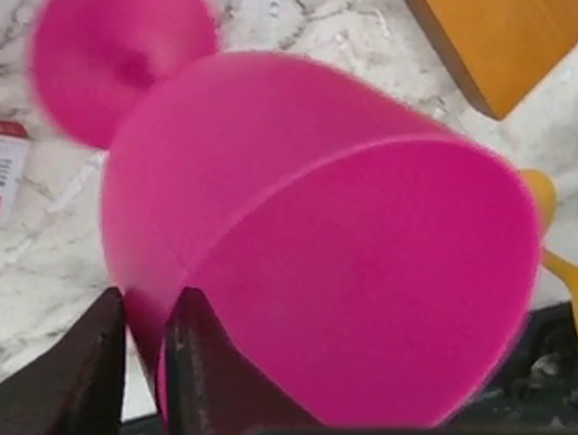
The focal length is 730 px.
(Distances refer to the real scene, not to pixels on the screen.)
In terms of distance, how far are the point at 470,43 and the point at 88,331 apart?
0.850 ft

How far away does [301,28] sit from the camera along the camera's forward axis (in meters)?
0.302

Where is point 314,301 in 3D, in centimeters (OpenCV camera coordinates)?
(0.6, 2.2, 19.5)

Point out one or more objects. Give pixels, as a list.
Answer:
- pink wine glass (306, 239)

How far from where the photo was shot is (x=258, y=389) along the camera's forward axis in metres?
0.092

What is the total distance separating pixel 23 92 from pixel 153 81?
1.89 inches

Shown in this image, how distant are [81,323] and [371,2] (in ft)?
0.772

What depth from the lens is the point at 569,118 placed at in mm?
420

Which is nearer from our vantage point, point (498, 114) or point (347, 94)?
point (347, 94)

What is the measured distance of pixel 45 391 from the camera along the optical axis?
8.7 cm

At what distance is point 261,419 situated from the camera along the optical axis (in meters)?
0.082

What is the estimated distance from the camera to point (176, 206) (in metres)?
0.137

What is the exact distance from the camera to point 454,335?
182 mm

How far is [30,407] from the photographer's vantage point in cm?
8.1

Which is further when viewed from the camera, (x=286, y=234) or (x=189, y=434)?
(x=286, y=234)

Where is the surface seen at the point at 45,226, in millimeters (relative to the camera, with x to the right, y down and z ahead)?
(-98, 4, 286)

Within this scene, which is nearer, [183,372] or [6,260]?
[183,372]
